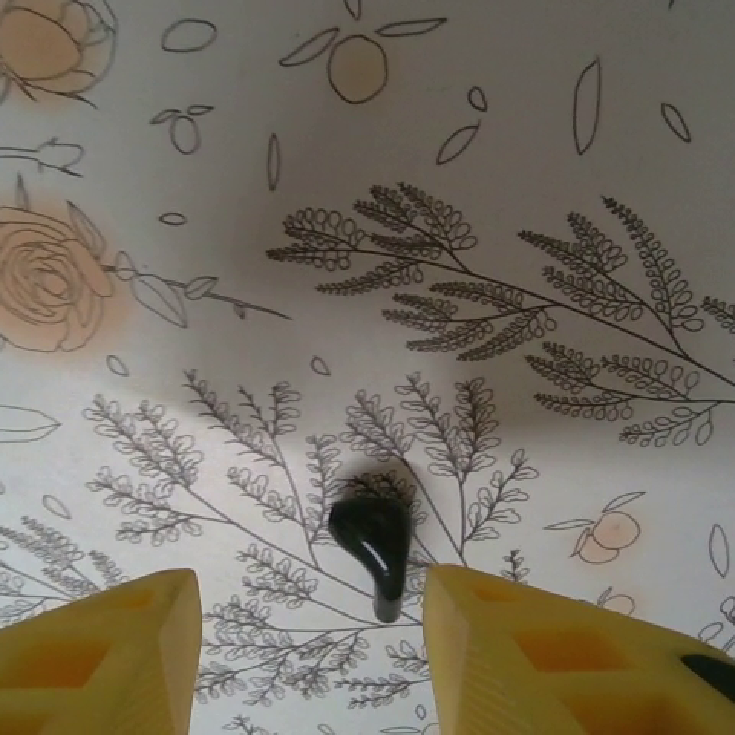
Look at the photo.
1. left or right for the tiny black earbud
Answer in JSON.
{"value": "right"}
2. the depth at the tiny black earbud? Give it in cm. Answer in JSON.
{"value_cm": 11.5}
